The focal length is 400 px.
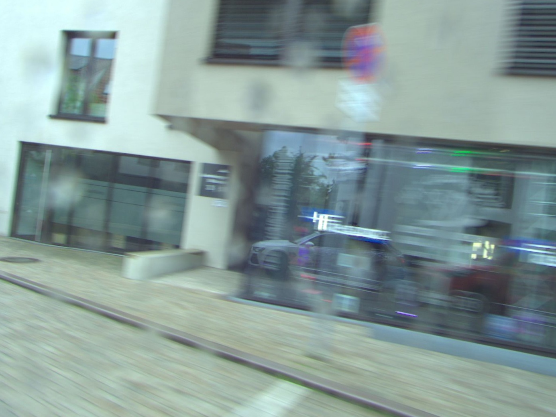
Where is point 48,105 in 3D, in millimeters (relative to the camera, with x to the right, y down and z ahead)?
(-6512, -2816, 10966)

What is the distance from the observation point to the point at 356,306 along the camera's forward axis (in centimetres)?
643

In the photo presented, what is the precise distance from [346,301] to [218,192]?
14.9 feet

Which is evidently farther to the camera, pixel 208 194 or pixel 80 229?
pixel 80 229

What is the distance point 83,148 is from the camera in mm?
10613

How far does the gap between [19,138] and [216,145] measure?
6479 mm

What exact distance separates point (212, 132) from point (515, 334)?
600 centimetres

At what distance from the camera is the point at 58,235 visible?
41.7 ft

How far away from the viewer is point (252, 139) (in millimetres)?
9436

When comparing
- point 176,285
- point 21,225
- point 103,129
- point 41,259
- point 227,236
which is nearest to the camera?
point 176,285

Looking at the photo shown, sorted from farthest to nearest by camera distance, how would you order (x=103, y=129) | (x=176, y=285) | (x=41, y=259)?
(x=103, y=129) → (x=41, y=259) → (x=176, y=285)

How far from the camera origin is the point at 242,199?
10.3 metres

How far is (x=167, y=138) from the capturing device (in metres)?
10.1

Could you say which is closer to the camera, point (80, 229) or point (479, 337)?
point (479, 337)

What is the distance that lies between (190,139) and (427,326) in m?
6.82

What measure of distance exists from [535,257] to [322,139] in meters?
3.40

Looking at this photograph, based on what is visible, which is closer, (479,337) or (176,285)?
(479,337)

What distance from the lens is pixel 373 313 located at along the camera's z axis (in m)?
5.97

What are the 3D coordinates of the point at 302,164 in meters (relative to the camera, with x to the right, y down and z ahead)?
(0.38, -0.68, 6.49)

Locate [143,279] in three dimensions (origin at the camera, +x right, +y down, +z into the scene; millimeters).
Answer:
(-2429, 1230, 6942)

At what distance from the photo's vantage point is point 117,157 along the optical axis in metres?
10.5

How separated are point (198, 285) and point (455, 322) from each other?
451cm

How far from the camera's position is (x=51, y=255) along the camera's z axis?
890cm
